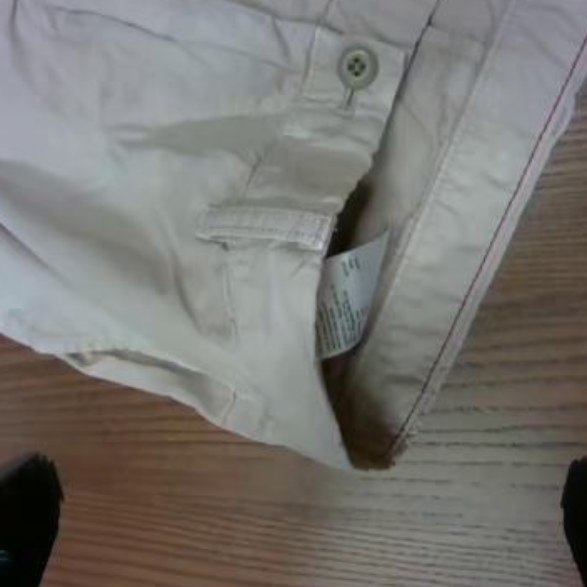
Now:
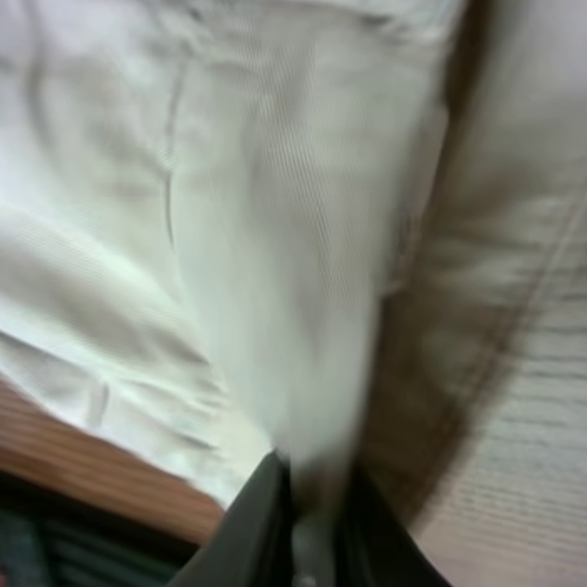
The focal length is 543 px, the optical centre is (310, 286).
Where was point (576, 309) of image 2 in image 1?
[453, 393]
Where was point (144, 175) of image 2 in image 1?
[121, 285]
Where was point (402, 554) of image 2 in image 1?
on the gripper
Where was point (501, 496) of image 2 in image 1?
[405, 545]
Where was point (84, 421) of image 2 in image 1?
hidden
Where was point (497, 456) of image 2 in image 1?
[402, 511]
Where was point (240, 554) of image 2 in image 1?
on the gripper
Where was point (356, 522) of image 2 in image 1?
on the gripper
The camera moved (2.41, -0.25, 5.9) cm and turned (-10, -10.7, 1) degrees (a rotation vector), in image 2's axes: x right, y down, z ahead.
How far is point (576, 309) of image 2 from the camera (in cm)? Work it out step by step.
In image 1: (453, 393)
Lens distortion: small
With the camera's turn undone = (453, 393) rotated by (10, 10.7, -1) degrees = (566, 297)
Parallax in y = 297 - 309 = -12 px
Pixels from centre = 297 - 286 = 11 px
Depth = (focal length * move down - pixels from centre * move ahead) / parallax = (543 * (-0.25) - 11 * 5.9) / (-12) = (-135.75 - 64.9) / (-12) = -200.65 / (-12) = 16.7 cm
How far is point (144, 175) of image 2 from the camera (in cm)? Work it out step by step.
In image 1: (121, 285)
Lens distortion: small
With the camera's turn undone = (121, 285) rotated by (10, 10.7, -1) degrees = (226, 194)
Parallax in x = 226 - 144 = 82 px
Pixels from centre = 226 - 310 = -84 px
Depth = (focal length * move right - pixels from centre * move ahead) / parallax = (543 * 2.41 - (-84) * 5.9) / 82 = (1308.63 - (-495.6)) / 82 = 1804.23 / 82 = 22.0 cm
